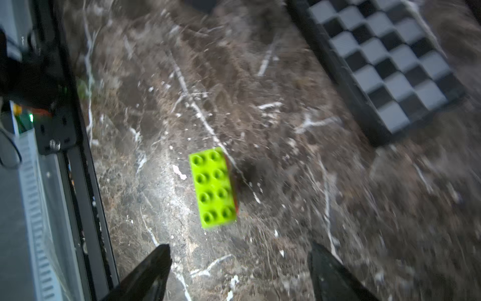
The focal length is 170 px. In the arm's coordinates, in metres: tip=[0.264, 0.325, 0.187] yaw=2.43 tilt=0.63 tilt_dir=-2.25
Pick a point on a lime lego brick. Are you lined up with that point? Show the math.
Lime lego brick: pixel (214, 192)
Spot straight below the gripper: (241, 208)
Error right in the image ≈ -0.023 m
Error up in the image ≈ 0.028 m
Image right, in the arm's axes = (cos(yaw), sin(yaw)) = (cos(2.43), sin(2.43)) = (-0.757, 0.653)
Image up, in the arm's axes = (-sin(yaw), cos(yaw)) = (-0.653, -0.757)
Move = error right * image right + error up * image up = -0.023 * (-0.757, 0.653) + 0.028 * (-0.653, -0.757) = (-0.001, -0.036) m
New position = tip + move = (0.264, 0.325) + (-0.001, -0.036) = (0.263, 0.289) m
Length of the move = sqrt((-0.001)^2 + (-0.036)^2) = 0.036 m
Lined up (within 0.02 m)? 0.036 >= 0.02, so no
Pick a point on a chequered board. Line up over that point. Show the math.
Chequered board: pixel (401, 74)
Spot straight below the gripper: (241, 208)
Error right in the image ≈ 0.242 m
Error up in the image ≈ 0.191 m
Image right, in the arm's axes = (cos(yaw), sin(yaw)) = (cos(2.43), sin(2.43)) = (-0.757, 0.653)
Image up, in the arm's axes = (-sin(yaw), cos(yaw)) = (-0.653, -0.757)
Move = error right * image right + error up * image up = 0.242 * (-0.757, 0.653) + 0.191 * (-0.653, -0.757) = (-0.308, 0.013) m
New position = tip + move = (0.264, 0.325) + (-0.308, 0.013) = (-0.044, 0.338) m
Length of the move = sqrt((-0.308)^2 + 0.013^2) = 0.308 m
Lined up before the move (within 0.02 m)? 0.308 >= 0.02, so no
